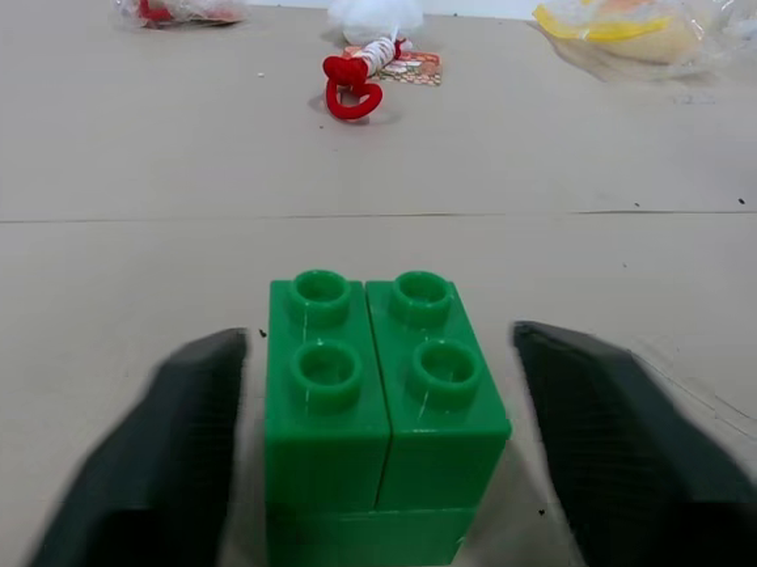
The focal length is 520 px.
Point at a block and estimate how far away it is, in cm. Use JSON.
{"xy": [449, 424], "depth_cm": 7.2}
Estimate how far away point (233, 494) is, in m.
0.098
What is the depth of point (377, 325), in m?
0.086
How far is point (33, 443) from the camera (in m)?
0.105
